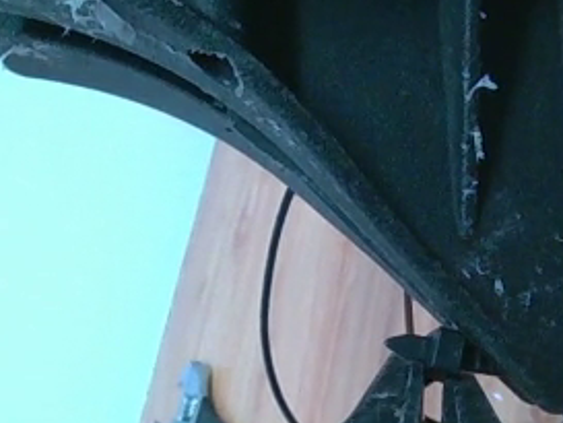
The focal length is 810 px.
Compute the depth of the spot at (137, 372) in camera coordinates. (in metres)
0.696m
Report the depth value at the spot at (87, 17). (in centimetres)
12.6cm
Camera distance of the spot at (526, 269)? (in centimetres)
12.3cm
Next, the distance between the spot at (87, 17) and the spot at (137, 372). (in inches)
23.6in
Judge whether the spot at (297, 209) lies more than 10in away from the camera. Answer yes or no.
yes
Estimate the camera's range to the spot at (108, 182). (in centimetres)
73.0cm
